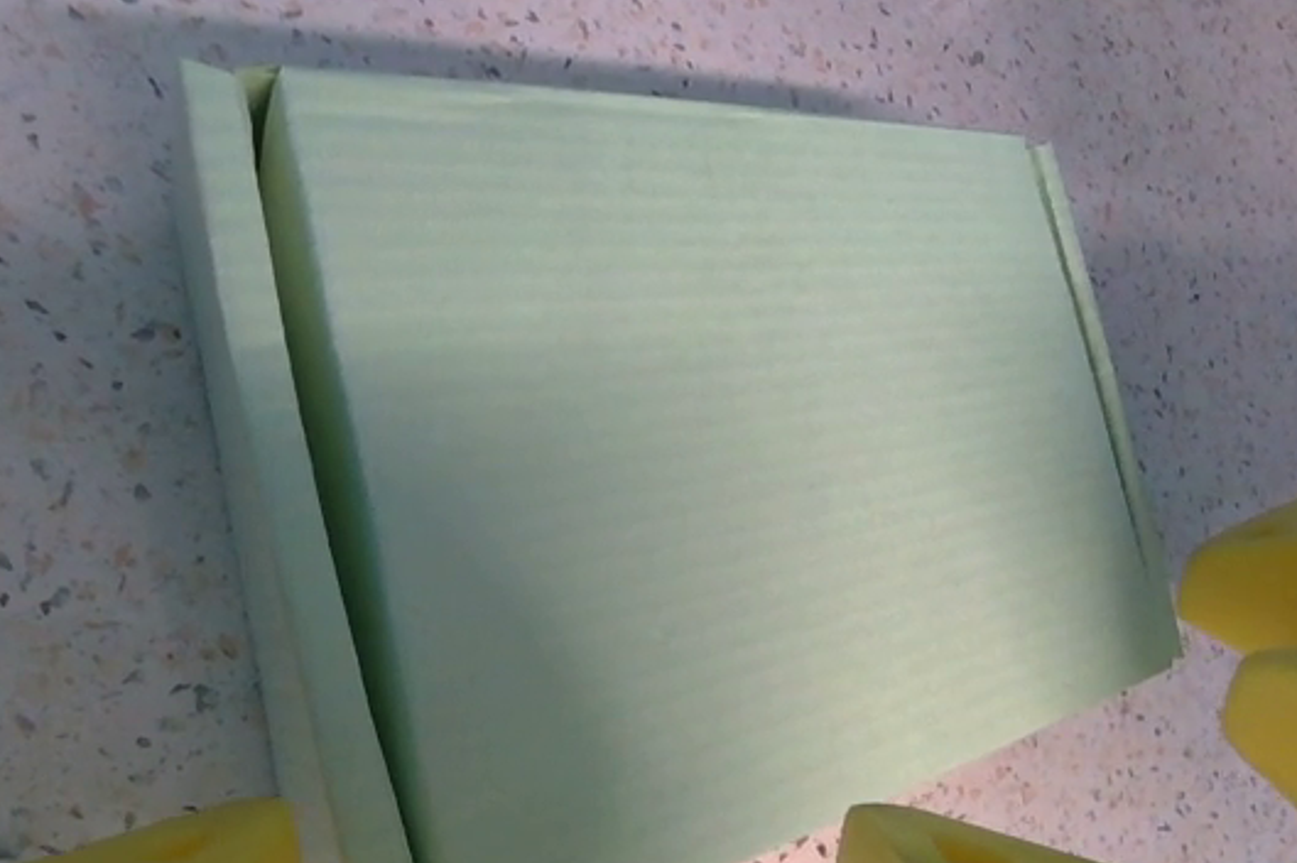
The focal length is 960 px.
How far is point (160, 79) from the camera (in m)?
0.139
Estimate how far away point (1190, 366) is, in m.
0.271
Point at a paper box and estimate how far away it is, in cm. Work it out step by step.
Location: (687, 501)
Endpoints: (616, 95), (755, 855)
Size in pixels = √((755 - 616)² + (855 - 95)²) = 773 px
Physical size ≈ 10.0 cm
Distance from the camera = focal length · physical size / size in pixels = 960 · 10.0 / 773 = 12.4 cm
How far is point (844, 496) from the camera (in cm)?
13.6
